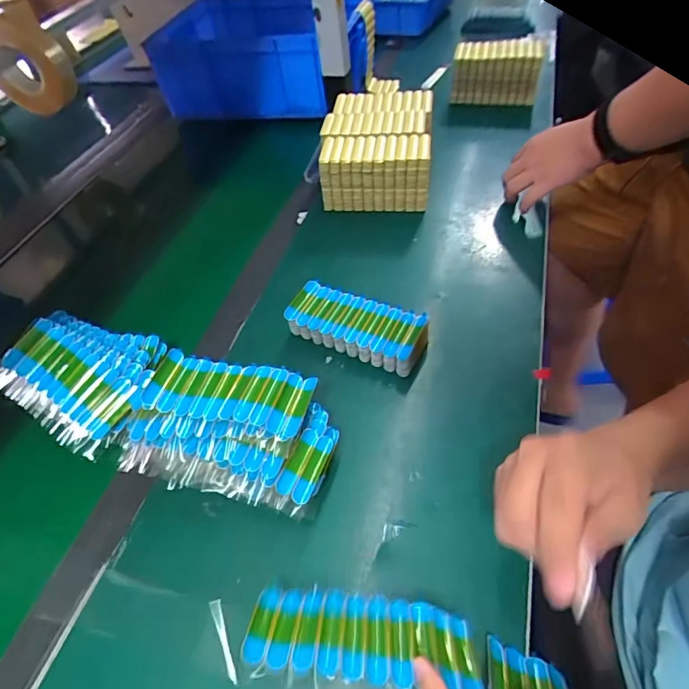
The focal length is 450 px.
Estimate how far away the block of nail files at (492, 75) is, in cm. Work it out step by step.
Endpoints: (452, 70), (541, 70)
Real size: about 17.1 cm
Size in the image = 541 - 452 = 89 px
Distance = focal length * real size / size in the image = 450 * 17.1 / 89 = 86.5 cm
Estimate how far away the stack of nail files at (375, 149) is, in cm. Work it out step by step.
Endpoints: (380, 86), (380, 211)
Real size: about 19.9 cm
Size in the image = 211 - 86 = 125 px
Distance = focal length * real size / size in the image = 450 * 19.9 / 125 = 71.6 cm
